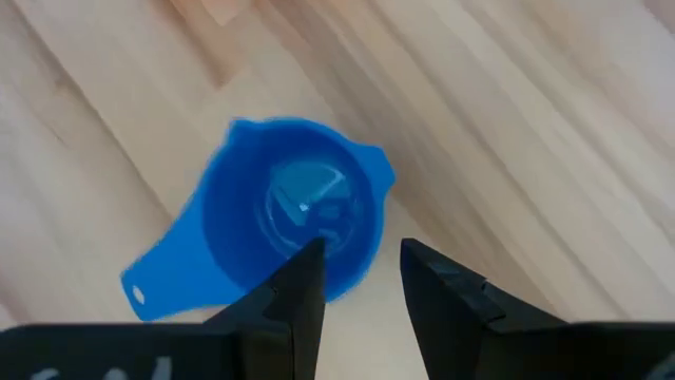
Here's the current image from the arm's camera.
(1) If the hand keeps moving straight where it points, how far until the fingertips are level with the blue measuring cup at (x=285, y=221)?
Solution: 3 in
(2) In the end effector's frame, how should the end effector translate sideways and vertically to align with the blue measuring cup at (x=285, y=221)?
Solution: 1 in to the left; 1 in down
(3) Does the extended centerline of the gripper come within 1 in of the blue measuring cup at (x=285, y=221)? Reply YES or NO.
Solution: NO
